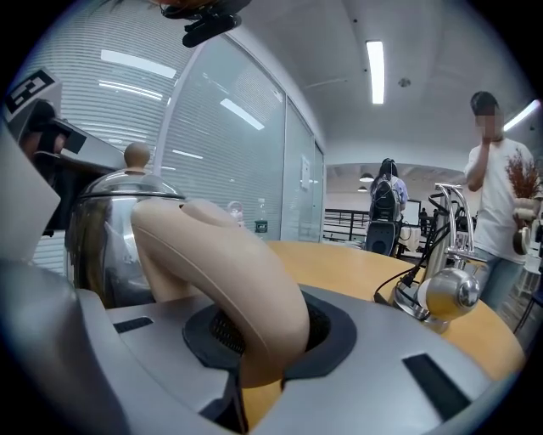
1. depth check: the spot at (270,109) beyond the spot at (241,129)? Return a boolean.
True
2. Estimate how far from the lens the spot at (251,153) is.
0.906 metres
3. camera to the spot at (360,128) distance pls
2.435 metres
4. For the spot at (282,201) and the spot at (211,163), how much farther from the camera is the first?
0.668 metres
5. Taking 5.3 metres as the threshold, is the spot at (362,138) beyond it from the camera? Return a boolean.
False
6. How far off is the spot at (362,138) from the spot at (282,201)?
2.987 metres
